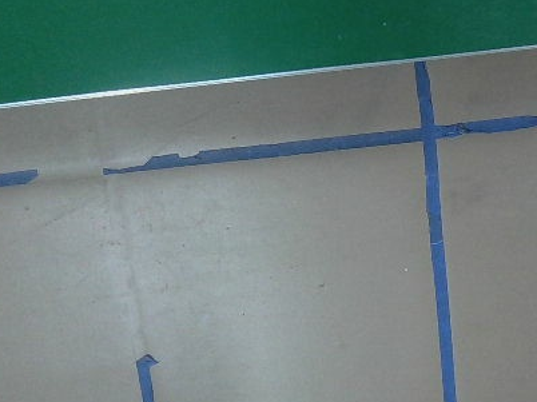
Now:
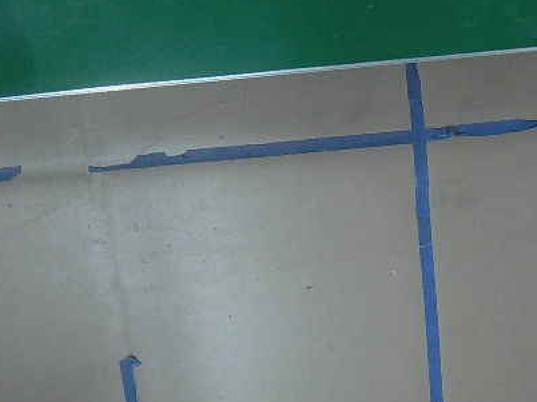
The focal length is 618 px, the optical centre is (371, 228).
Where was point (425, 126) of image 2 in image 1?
[435, 123]
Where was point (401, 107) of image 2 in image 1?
[411, 105]
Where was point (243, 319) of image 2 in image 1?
[257, 318]
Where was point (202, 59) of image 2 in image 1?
[213, 61]
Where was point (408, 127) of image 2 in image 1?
[418, 125]
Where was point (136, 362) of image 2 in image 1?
[153, 361]
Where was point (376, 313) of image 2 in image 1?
[388, 310]
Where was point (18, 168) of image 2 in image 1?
[34, 172]
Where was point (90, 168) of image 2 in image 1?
[104, 171]
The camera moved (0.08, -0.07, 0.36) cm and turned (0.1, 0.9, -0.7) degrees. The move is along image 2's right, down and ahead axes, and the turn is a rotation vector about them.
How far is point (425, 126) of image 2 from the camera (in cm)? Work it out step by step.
Match in image 1: (435, 123)
Lens distortion: small
With the camera's turn undone = (435, 123) rotated by (-0.1, -0.9, 0.7) degrees = (426, 125)
Disparity in x = 426 − 425 = 1 px, too small to triangulate
Estimated depth ≈ 46.2 cm
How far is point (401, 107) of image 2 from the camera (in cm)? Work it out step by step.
Match in image 1: (411, 105)
Lens distortion: small
With the camera's turn undone = (411, 105) rotated by (-0.1, -0.9, 0.7) degrees = (403, 107)
Disparity in x = 403 − 401 = 2 px, too small to triangulate
Estimated depth ≈ 45.9 cm
